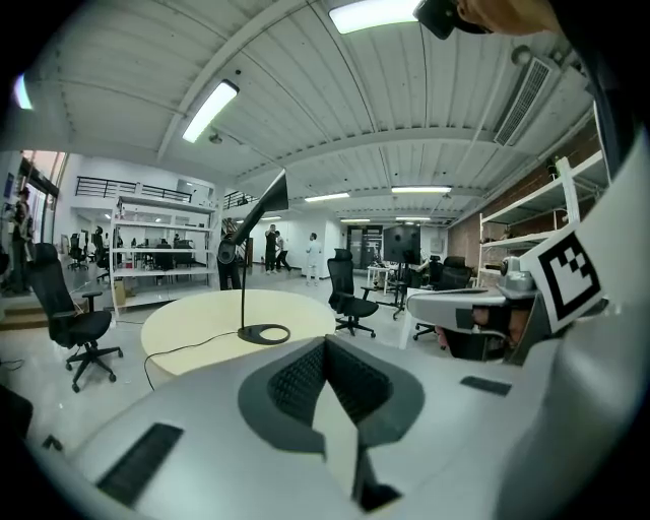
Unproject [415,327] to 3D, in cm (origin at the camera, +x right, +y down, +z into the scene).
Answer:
(149.4, 110.2, 220.7)

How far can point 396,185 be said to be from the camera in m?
3.54

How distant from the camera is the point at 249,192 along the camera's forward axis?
3.89 metres

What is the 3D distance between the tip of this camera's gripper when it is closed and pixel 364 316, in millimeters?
1829

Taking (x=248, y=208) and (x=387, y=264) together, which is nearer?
(x=387, y=264)

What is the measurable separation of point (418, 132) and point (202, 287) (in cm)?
487.8

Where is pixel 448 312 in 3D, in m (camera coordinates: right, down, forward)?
(0.112, 0.047, 0.114)

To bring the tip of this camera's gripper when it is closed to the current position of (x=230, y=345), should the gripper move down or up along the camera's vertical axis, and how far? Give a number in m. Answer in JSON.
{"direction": "down", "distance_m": 0.264}

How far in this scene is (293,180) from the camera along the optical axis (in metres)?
3.74

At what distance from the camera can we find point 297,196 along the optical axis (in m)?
4.97

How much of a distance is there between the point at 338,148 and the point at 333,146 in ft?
0.35

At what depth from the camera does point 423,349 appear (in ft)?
5.38

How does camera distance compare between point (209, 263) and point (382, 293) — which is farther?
point (382, 293)

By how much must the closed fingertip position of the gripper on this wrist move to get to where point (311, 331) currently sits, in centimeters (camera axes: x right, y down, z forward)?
(-7.0, 26.9, 55.2)

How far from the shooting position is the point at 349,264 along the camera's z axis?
2.29 metres

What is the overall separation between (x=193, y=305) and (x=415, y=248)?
2786mm

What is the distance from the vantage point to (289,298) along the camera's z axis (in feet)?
3.78

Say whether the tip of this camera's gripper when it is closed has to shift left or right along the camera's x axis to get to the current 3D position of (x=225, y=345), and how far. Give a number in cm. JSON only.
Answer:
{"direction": "left", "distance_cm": 37.7}

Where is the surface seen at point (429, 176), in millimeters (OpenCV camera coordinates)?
(2327, -1897, 2809)

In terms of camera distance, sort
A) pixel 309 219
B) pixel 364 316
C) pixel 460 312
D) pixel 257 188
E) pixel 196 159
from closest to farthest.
pixel 460 312, pixel 364 316, pixel 196 159, pixel 257 188, pixel 309 219

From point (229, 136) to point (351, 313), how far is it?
3117mm

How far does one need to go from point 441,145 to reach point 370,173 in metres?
1.61

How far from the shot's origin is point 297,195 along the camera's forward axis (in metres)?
4.87

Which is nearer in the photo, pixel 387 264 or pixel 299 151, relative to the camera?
pixel 299 151

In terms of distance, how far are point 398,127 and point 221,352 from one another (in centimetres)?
291.8

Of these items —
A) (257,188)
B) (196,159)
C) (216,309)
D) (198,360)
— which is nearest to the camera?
(198,360)

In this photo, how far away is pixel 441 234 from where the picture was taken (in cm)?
485.4
